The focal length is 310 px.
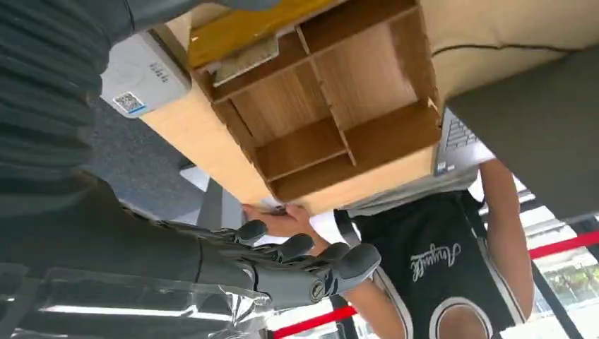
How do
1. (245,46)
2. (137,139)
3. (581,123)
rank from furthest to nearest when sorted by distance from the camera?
(137,139)
(581,123)
(245,46)

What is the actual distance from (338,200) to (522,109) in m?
0.40

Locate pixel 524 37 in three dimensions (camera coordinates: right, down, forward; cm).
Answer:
(30.9, -18.5, 41.6)

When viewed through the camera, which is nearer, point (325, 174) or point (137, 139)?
point (325, 174)

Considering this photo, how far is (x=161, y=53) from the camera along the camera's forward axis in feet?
0.96

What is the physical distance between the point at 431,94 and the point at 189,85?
25.8cm

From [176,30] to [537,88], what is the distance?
481mm

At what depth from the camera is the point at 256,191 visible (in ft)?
1.92

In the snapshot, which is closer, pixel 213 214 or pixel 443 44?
pixel 443 44

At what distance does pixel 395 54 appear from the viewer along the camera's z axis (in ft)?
1.04

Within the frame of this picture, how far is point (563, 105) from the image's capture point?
1.279 feet

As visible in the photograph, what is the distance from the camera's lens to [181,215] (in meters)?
2.11

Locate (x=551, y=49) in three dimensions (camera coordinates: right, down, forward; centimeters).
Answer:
(37.0, -18.0, 44.5)

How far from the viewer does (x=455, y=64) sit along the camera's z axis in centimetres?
42.9

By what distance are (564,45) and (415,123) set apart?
31.2 centimetres

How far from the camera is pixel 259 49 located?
24.1 cm

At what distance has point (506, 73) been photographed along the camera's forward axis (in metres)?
0.47
